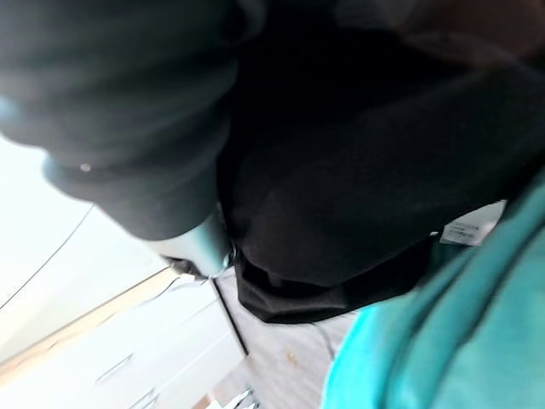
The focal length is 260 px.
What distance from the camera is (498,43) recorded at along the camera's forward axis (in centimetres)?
9.5

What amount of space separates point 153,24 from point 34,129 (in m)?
0.05

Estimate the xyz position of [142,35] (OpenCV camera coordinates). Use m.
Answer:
(-0.037, -0.054, 0.077)

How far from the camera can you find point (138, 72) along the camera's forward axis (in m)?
0.09

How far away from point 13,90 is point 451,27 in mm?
154

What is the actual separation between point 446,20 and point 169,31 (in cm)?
9.9

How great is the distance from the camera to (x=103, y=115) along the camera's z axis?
0.09 m

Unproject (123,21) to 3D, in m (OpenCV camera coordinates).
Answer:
(-0.040, -0.055, 0.072)

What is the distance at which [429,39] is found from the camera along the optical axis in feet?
0.32

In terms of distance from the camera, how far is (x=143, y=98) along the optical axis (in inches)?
3.57

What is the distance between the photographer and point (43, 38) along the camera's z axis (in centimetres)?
6.9

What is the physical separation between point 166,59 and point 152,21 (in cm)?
1.2

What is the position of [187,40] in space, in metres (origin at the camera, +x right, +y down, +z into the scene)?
(-0.026, -0.058, 0.085)

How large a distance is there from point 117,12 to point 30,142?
43mm

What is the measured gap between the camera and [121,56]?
7.9 centimetres

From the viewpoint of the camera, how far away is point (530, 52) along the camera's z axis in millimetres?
95

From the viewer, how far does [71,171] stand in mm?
87
